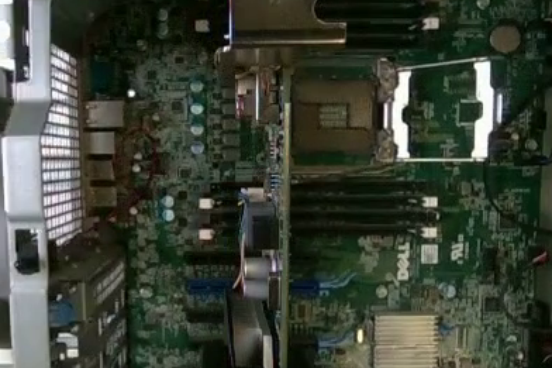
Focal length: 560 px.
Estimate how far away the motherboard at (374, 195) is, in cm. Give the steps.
Real span ≈ 30.0 cm
Opposite edges: (93, 189), (538, 199)
Apparent span = √((538 - 93)² + (199 - 189)²) = 445 px
Distance = focal length · real span / apparent span = 560 · 30.0 / 445 = 37.8 cm
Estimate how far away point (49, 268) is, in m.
0.244
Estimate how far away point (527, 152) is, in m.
0.369
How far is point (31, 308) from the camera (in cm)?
23.9
